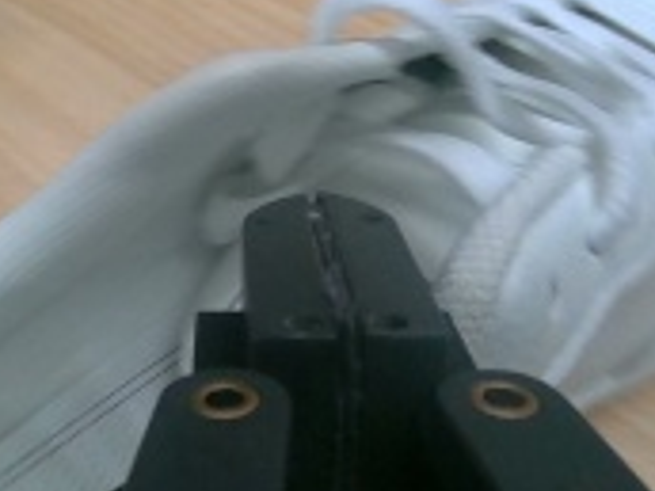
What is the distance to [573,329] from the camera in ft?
0.470

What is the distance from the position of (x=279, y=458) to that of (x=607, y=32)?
0.128 meters

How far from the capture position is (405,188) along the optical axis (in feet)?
0.496

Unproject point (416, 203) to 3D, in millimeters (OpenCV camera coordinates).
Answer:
(15, -8, 149)

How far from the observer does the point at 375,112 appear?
15.9cm

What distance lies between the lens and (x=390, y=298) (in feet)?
0.295

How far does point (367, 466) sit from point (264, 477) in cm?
2.0

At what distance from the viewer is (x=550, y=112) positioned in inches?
6.01

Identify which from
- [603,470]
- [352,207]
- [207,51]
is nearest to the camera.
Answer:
[603,470]

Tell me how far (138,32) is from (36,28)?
0.036 metres

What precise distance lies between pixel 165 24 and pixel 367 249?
18.8 cm

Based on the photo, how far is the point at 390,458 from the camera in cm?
8.2

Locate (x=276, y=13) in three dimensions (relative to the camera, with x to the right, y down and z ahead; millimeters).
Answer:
(-18, -77, 272)

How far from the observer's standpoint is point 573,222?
0.133 meters

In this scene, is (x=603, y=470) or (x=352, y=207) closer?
(x=603, y=470)

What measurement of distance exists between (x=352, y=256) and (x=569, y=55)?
0.255ft

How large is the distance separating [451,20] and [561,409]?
9.6cm

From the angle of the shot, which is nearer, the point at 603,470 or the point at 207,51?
the point at 603,470

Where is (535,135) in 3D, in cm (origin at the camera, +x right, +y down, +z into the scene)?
(3.6, -2.0, 14.9)

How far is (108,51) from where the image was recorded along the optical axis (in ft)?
0.861

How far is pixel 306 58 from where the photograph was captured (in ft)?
0.484

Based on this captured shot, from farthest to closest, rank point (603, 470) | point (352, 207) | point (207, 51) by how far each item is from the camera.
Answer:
1. point (207, 51)
2. point (352, 207)
3. point (603, 470)
